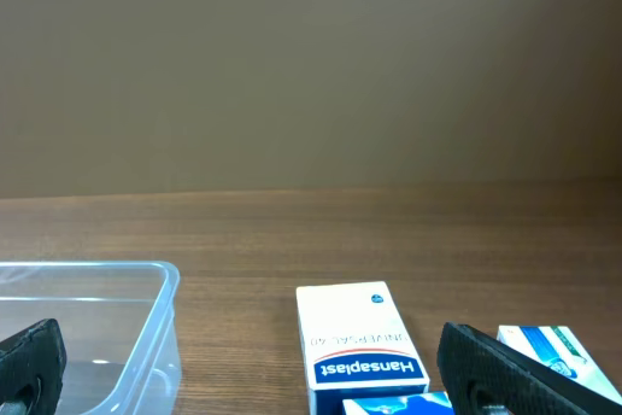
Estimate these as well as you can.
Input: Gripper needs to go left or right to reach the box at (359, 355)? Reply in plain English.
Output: Relative to the gripper, the box at (359, 355) is on the right.
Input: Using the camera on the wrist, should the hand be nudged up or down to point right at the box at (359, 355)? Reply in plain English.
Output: To point straight at the box at (359, 355), the robot's hand shifts in its camera picture down.
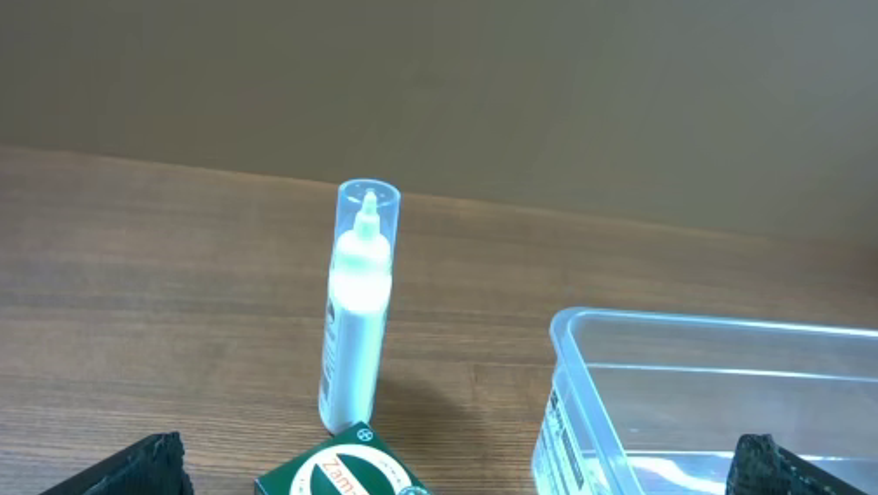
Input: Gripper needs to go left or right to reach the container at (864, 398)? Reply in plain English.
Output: Relative to the gripper, the container at (864, 398) is on the right.
